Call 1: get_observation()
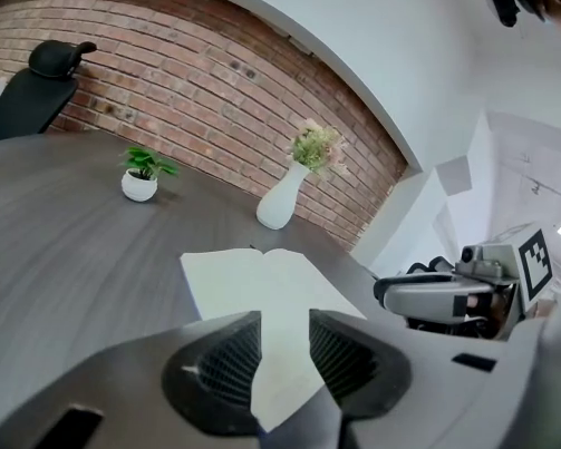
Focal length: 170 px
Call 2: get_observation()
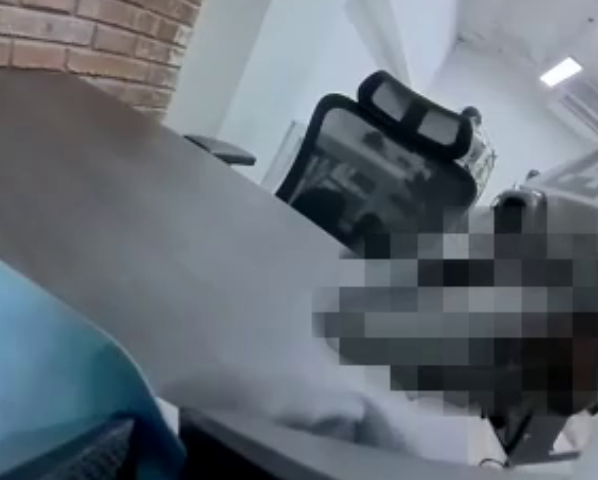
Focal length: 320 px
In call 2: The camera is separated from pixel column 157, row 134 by 42 cm.
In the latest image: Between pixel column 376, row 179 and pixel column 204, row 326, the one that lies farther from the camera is pixel column 376, row 179.
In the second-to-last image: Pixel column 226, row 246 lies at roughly 30 cm from the camera.
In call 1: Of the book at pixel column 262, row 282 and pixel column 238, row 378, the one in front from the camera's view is pixel column 238, row 378.
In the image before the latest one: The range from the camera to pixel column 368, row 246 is 106 cm.
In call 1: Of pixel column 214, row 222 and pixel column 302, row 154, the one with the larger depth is pixel column 302, row 154.
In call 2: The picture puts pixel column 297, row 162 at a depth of 107 cm.
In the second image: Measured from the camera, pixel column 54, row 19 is 42 cm away.
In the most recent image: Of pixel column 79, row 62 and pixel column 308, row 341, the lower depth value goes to pixel column 308, row 341.
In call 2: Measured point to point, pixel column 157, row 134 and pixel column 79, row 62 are 35 cm apart.
